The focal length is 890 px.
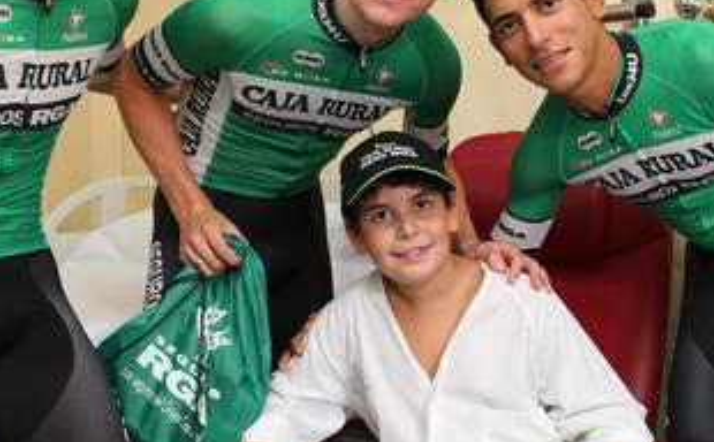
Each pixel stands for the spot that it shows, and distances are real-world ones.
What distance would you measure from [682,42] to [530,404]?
655mm

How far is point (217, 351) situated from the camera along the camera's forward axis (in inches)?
56.1

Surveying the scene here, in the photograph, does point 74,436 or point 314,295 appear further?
point 314,295

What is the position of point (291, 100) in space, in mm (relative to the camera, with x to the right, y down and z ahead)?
(-117, -219, 1595)

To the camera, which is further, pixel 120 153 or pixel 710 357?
pixel 120 153

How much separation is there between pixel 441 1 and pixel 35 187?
134cm

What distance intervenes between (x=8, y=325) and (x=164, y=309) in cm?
23

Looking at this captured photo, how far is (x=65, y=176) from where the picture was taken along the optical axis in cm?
375

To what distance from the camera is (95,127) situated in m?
3.79

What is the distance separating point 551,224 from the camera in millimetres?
1743

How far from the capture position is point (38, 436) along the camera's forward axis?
1.37 meters

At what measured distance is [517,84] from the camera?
2.32 meters

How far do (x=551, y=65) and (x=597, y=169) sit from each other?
0.75ft

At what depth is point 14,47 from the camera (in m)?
1.34

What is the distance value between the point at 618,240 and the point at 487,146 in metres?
0.38

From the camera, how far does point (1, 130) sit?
1.39 meters

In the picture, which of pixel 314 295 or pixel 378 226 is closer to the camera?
pixel 378 226

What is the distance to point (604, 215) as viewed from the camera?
1.81 metres

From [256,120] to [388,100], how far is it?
0.82 ft

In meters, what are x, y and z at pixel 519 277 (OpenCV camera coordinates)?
(0.26, 0.09, 1.44)

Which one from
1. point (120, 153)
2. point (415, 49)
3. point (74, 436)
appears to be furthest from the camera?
point (120, 153)

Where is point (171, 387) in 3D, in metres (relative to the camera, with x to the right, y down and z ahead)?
(-0.29, 0.26, 1.42)

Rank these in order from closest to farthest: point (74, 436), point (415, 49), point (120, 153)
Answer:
point (74, 436), point (415, 49), point (120, 153)
